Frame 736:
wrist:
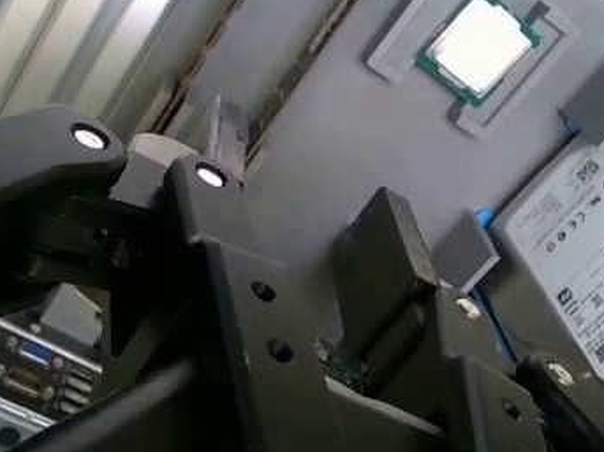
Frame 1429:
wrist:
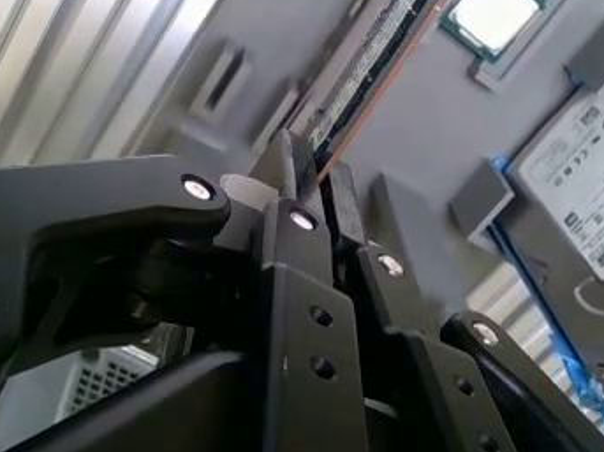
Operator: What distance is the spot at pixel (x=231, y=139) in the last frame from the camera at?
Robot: Depth: 36.0 centimetres.
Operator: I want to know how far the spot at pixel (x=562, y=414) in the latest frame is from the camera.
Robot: It's 10.5 centimetres away.
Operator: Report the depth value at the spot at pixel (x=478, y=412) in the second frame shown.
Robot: Approximately 8.8 centimetres.
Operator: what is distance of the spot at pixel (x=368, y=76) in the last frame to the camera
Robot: Looks like 13.9 centimetres.
